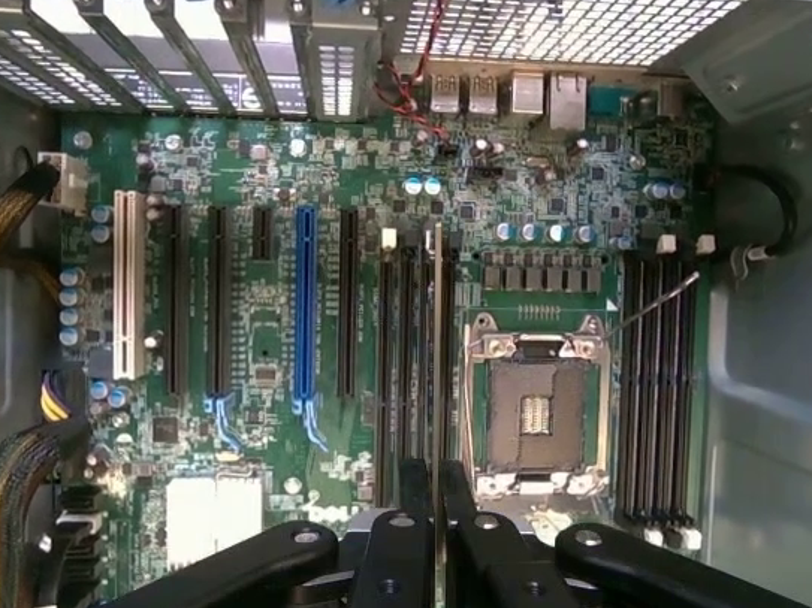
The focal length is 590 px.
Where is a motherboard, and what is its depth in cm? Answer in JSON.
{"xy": [308, 305], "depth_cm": 27.7}
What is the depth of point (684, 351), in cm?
29.7
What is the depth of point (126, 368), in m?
0.267
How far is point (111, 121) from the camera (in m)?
0.276
